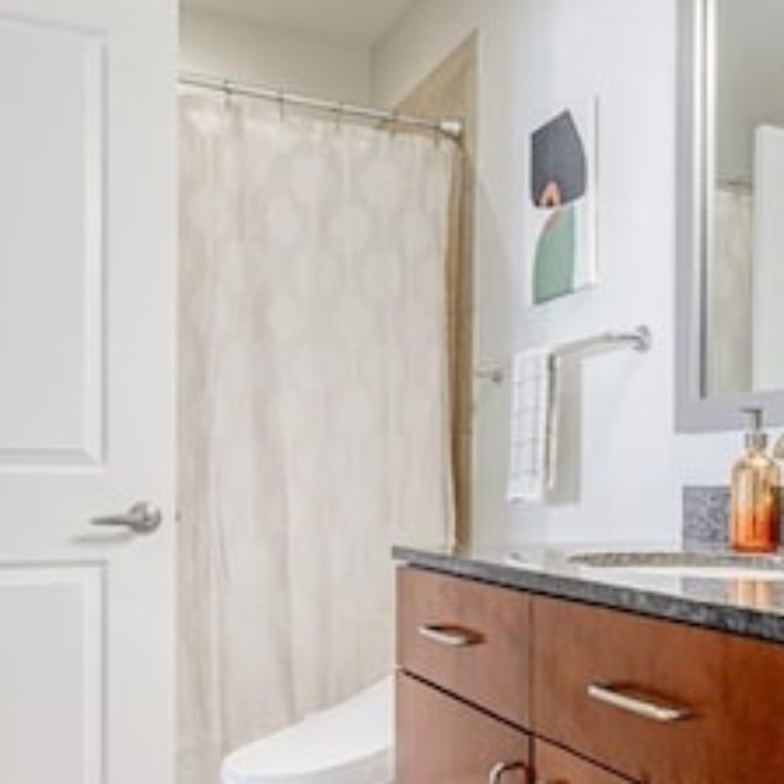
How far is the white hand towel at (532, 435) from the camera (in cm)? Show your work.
Opposite edges: (535, 347), (529, 503)
True span ≈ 32.0 cm
Span in pixels = √((535 - 529)² + (503 - 347)²) = 156 px
Focal length ≈ 1030 px
Depth = focal length · true span / span in pixels = 1030 · 32.0 / 156 = 211.3 cm
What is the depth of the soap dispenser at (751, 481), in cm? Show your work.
Opposite edges: (759, 407), (753, 554)
True span ≈ 21.8 cm
Span in pixels = √((759 - 753)² + (554 - 407)²) = 147 px
Depth = focal length · true span / span in pixels = 1030 · 21.8 / 147 = 152.7 cm
